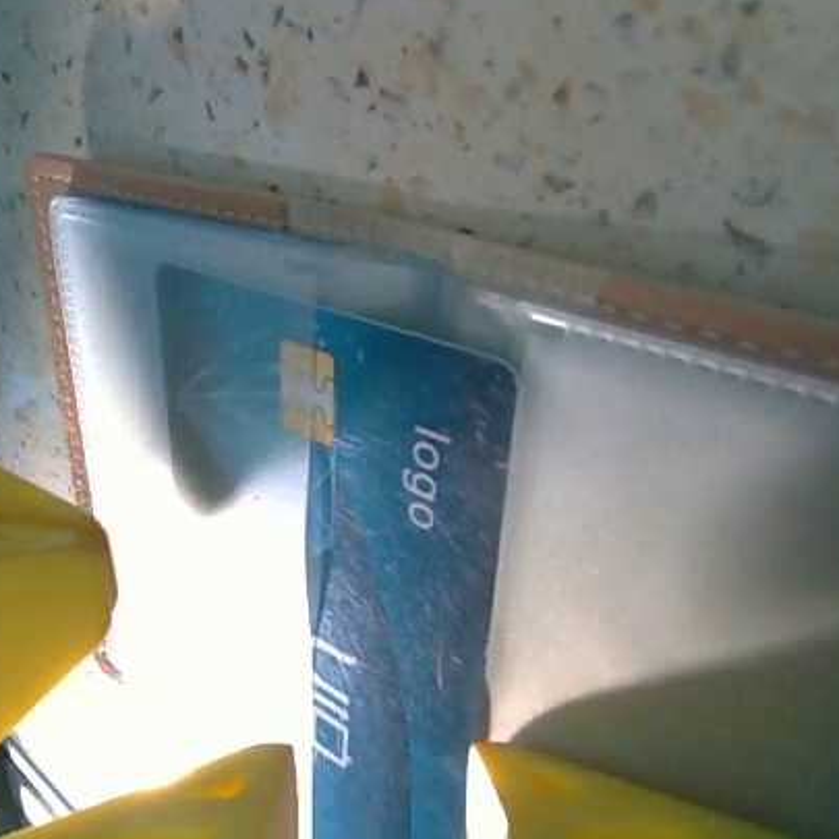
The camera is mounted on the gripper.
Where does the blue card at pixel column 404, row 417 sit relative to the end effector, in its frame, along all three axes?
right by 0 cm / up by 4 cm / forward by 2 cm
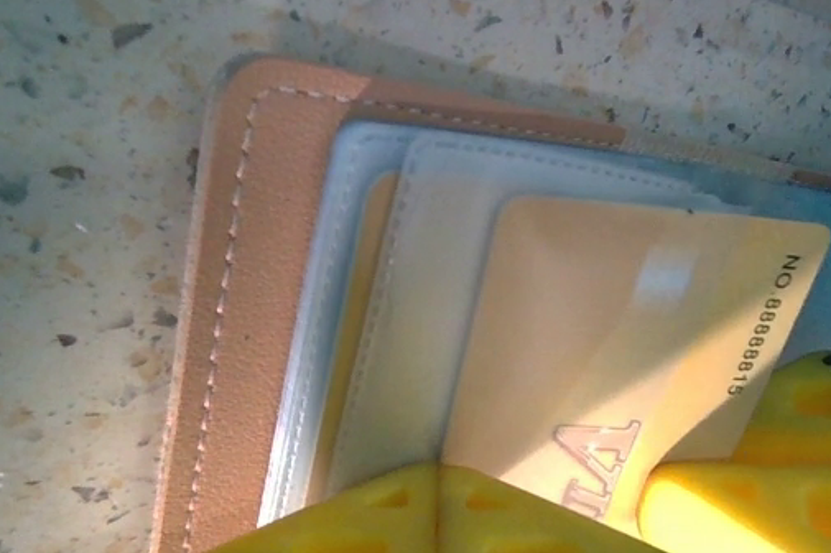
Where does the tan card at pixel column 627, row 320 sit relative to the end effector, in its frame, along all three axes?
right by 3 cm / up by 2 cm / forward by 1 cm
